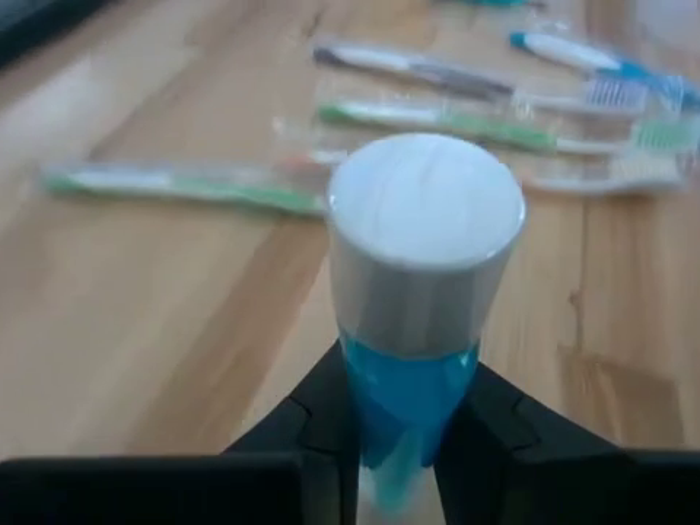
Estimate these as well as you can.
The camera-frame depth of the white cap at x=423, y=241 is 48 mm.
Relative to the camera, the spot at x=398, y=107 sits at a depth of 244 mm.
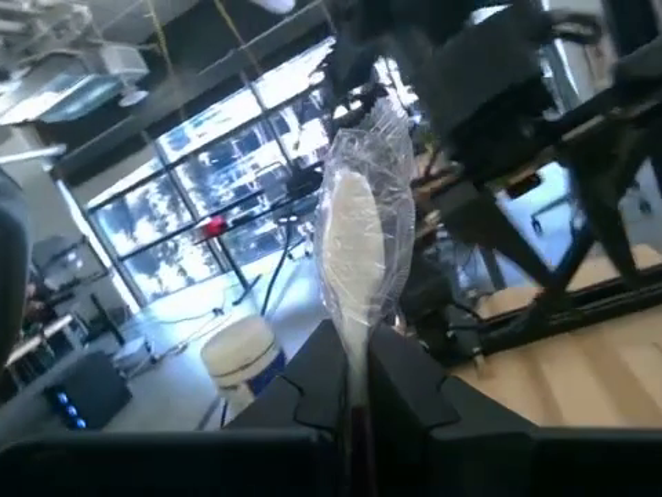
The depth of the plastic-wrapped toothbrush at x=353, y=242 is 103 mm.
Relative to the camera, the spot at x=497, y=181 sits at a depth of 244 mm.
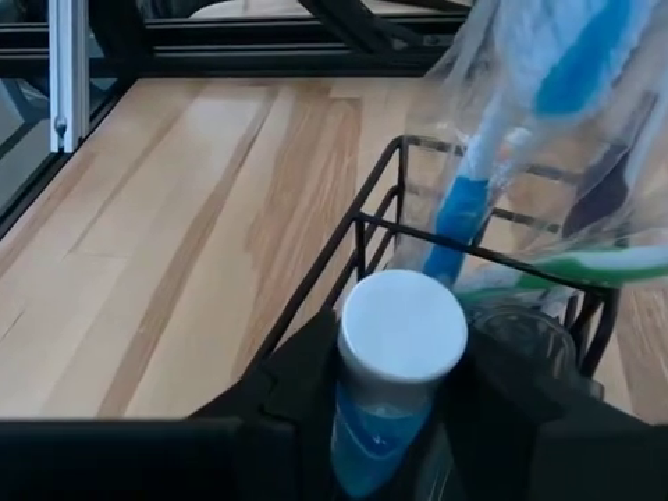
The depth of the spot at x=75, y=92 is 355 mm.
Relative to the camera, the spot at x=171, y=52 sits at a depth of 412 mm.
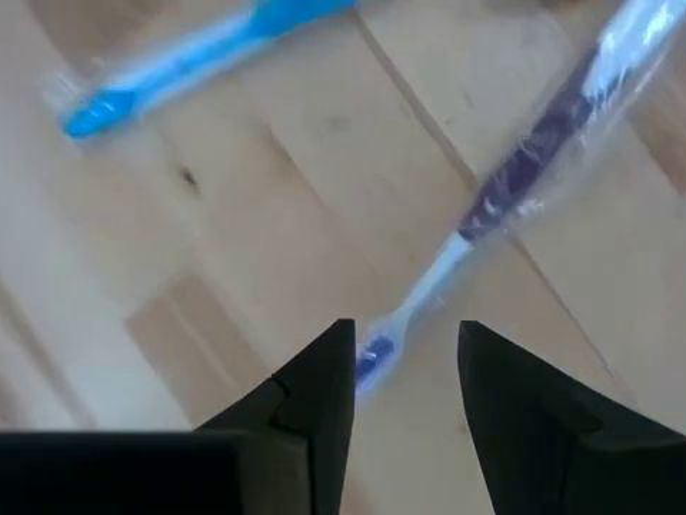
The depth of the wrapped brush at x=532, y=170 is 136 mm.
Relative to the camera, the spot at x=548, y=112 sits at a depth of 132 mm.
